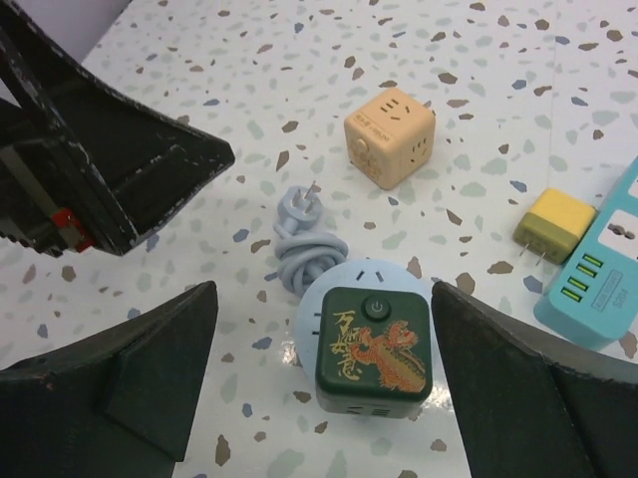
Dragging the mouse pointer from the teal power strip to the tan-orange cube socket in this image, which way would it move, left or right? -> left
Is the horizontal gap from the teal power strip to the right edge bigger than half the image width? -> no
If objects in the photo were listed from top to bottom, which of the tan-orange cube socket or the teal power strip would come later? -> the teal power strip
